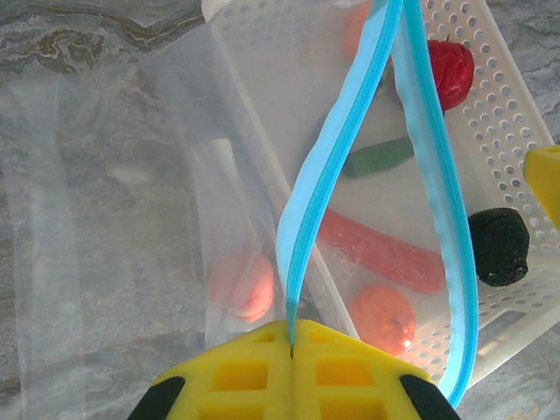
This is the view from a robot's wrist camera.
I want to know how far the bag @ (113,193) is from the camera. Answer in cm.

The bag @ (113,193) is at a depth of 28.4 centimetres.

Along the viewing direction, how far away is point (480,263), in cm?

Along the camera's viewing axis, point (480,263) is 32.4 centimetres out.

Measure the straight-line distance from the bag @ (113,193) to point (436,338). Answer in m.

Between the bag @ (113,193) and point (436,338), the distance is 0.309 metres.

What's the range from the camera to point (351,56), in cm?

Point (351,56) is at a depth of 35.6 centimetres.

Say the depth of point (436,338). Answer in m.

Point (436,338) is at a depth of 0.309 metres.

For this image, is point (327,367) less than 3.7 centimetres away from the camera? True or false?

false

